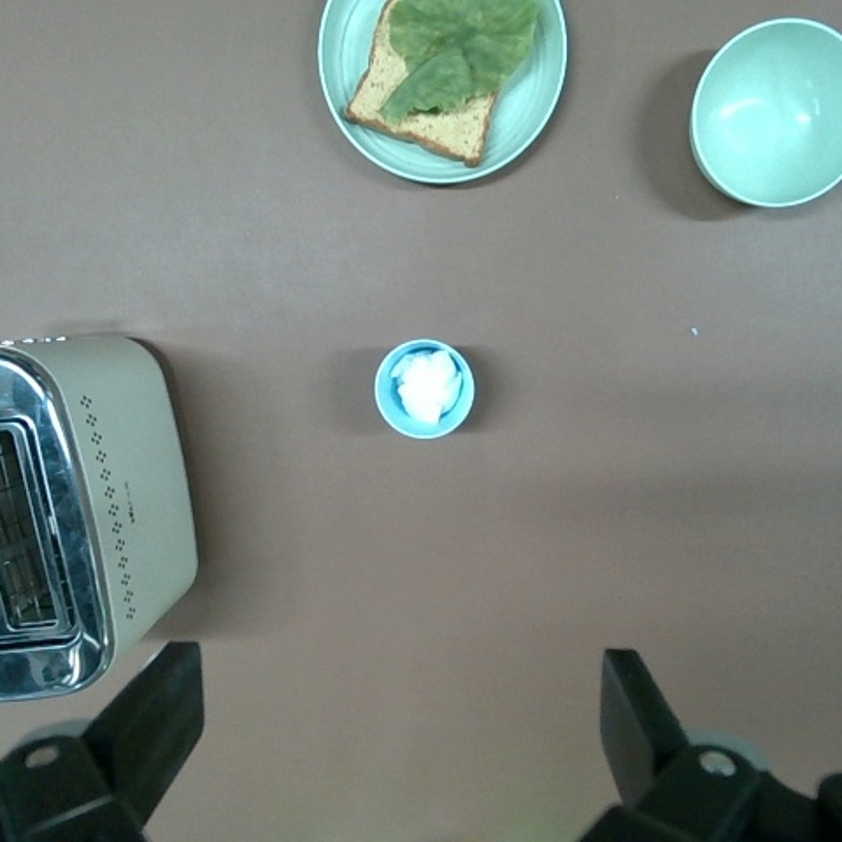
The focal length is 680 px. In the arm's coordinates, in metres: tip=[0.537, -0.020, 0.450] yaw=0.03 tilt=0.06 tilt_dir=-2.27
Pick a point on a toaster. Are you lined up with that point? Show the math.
Toaster: at (51, 434)
Where the gripper would land: (454, 431)
Error right in the picture ≈ -0.261 m
Error up in the picture ≈ 0.026 m
Picture right, in the arm's axes = (cos(yaw), sin(yaw)) = (cos(0.03), sin(0.03)) = (1.000, 0.030)
Picture up, in the arm's axes = (-sin(yaw), cos(yaw)) = (-0.030, 1.000)
Move = error right * picture right + error up * picture up = -0.261 * (1.000, 0.030) + 0.026 * (-0.030, 1.000) = (-0.262, 0.018) m
New position = tip + move = (0.537, -0.020) + (-0.262, 0.018) = (0.275, -0.002) m
Distance to move = sqrt((-0.262)^2 + 0.018^2) = 0.263 m
Lined up (within 0.02 m)? 0.263 >= 0.02, so no
